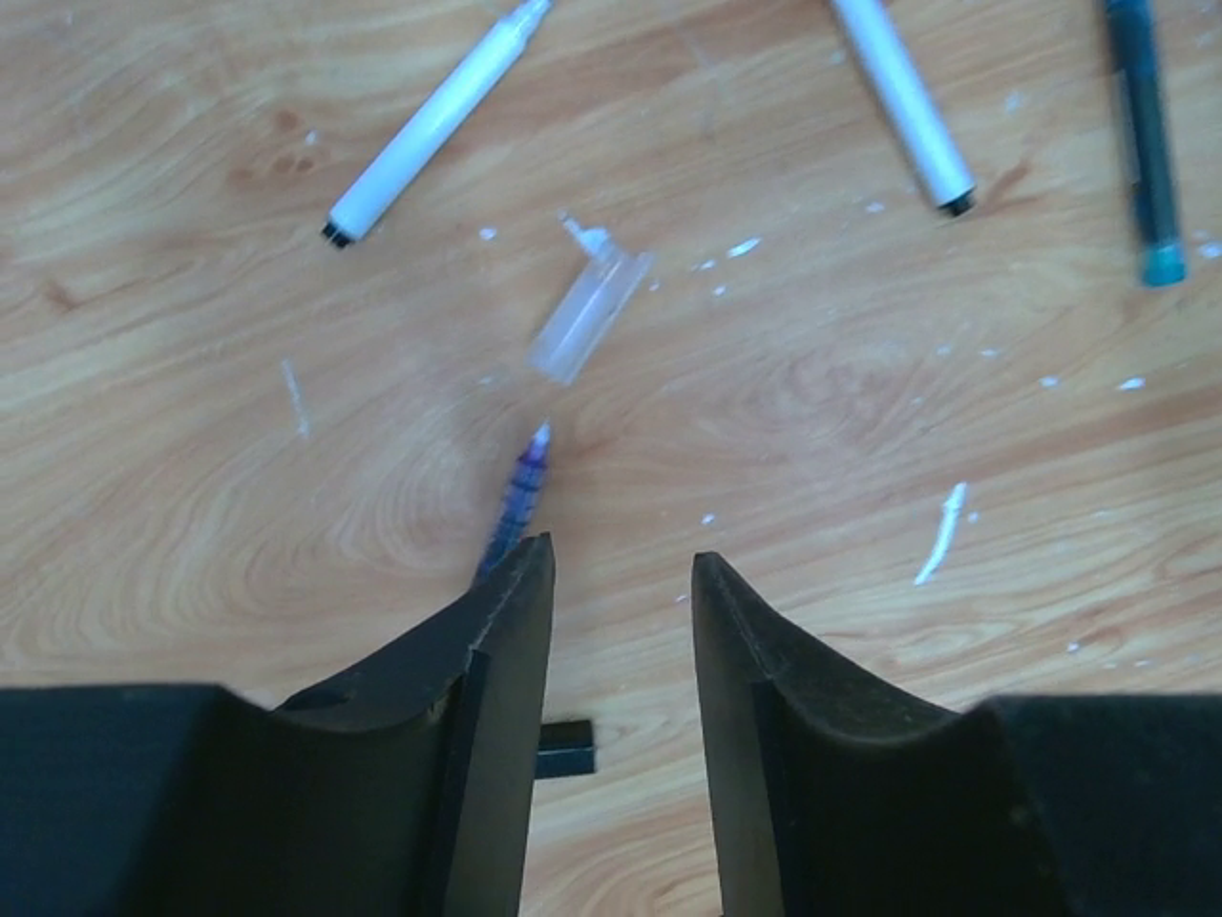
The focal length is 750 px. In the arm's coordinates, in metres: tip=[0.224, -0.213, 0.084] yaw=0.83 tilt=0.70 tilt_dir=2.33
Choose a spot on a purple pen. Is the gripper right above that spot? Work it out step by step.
Purple pen: at (512, 501)
Going straight down, the gripper lands at: (609, 486)
Gap right in the picture ≈ -0.028 m
Gap up in the picture ≈ -0.004 m
Picture right, in the arm's axes = (cos(yaw), sin(yaw)) = (cos(0.83), sin(0.83)) = (0.675, 0.738)
Picture up, in the arm's axes = (-sin(yaw), cos(yaw)) = (-0.738, 0.675)
Move = gap right · picture right + gap up · picture up = -0.028 · (0.675, 0.738) + (-0.004) · (-0.738, 0.675) = (-0.016, -0.023) m
Goal = tip + move = (0.224, -0.213) + (-0.016, -0.023) = (0.208, -0.236) m
Length of the move = √((-0.016)² + (-0.023)²) = 0.028 m
Lined up (within 0.02 m)? 0.028 ≥ 0.02, so no
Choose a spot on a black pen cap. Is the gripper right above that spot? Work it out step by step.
Black pen cap: at (1146, 144)
Going straight down, the gripper lands at: (609, 486)
Gap right in the picture ≈ 0.143 m
Gap up in the picture ≈ 0.098 m
Picture right, in the arm's axes = (cos(yaw), sin(yaw)) = (cos(0.83), sin(0.83)) = (0.675, 0.738)
Picture up, in the arm's axes = (-sin(yaw), cos(yaw)) = (-0.738, 0.675)
Move = gap right · picture right + gap up · picture up = 0.143 · (0.675, 0.738) + 0.098 · (-0.738, 0.675) = (0.024, 0.172) m
Goal = tip + move = (0.224, -0.213) + (0.024, 0.172) = (0.248, -0.041) m
Length of the move = √(0.024² + 0.172²) = 0.174 m
Lined up (within 0.02 m)? 0.174 ≥ 0.02, so no
